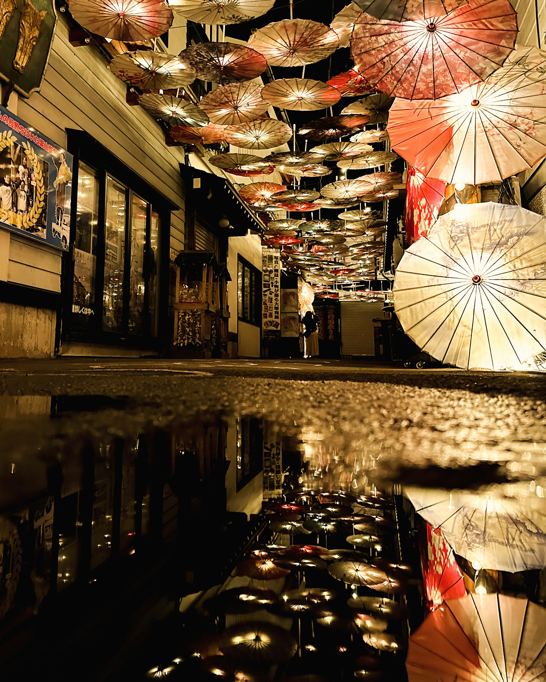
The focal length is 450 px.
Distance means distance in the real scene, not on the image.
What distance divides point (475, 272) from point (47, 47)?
15.6 ft

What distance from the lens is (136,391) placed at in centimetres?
179

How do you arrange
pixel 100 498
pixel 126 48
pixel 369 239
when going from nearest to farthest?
pixel 100 498, pixel 126 48, pixel 369 239

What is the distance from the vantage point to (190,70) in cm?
466

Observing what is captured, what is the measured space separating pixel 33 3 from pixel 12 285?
2650mm

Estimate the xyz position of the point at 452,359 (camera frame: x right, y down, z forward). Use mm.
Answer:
(1252, 130, 3164)

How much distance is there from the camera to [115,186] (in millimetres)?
6578

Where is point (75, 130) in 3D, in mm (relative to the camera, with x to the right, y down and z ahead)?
(-2346, -2497, 5383)

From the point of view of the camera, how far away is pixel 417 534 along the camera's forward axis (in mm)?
520

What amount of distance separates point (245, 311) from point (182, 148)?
510 centimetres

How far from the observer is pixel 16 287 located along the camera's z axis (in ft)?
14.4

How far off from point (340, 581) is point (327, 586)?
0.06 feet

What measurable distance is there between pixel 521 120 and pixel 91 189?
5008 mm

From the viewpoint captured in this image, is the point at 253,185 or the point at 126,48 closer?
the point at 126,48

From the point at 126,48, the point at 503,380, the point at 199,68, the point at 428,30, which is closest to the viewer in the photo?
the point at 503,380

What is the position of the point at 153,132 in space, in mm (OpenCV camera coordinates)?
(-2024, -3550, 7703)

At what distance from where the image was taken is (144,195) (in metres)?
7.37

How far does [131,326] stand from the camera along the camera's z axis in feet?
22.9

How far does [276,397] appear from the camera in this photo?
1740 mm

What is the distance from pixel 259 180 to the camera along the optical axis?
42.8ft

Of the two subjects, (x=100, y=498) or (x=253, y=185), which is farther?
(x=253, y=185)

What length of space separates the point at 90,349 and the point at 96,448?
5297mm
